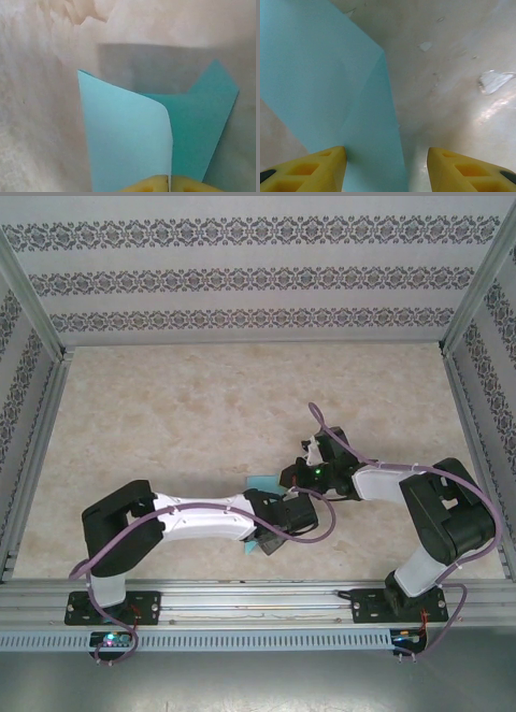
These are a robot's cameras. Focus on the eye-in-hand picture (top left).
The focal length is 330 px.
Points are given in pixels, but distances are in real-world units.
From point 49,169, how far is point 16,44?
105 mm

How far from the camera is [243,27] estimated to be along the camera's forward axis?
0.295 ft

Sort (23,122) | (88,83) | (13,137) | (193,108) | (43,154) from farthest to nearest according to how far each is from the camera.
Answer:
1. (13,137)
2. (23,122)
3. (43,154)
4. (88,83)
5. (193,108)

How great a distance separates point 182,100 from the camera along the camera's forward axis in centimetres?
10.9

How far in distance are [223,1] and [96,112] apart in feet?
0.207

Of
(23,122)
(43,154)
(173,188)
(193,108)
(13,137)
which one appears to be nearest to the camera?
(173,188)

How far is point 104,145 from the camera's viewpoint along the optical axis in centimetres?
13.1

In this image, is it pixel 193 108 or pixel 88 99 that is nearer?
pixel 193 108

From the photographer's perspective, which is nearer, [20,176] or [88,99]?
[88,99]

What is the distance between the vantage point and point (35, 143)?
300 mm

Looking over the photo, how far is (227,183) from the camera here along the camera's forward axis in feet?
0.372

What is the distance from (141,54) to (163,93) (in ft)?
0.063

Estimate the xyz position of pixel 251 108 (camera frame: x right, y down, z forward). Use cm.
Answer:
(3.7, 0.4, 9.6)

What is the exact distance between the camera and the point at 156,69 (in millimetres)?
129

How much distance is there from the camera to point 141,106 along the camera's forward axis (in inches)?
4.10

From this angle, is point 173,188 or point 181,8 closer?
point 173,188

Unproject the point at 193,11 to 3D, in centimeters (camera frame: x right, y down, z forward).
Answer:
(2.1, -2.8, 10.4)

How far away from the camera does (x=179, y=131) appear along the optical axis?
0.105m

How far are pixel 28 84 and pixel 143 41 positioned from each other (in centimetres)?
16.7

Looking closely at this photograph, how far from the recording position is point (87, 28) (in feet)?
0.547

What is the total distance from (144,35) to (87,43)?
5.0 cm

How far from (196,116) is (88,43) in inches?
3.28

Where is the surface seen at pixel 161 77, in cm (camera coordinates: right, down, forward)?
(1.3, -0.7, 12.8)
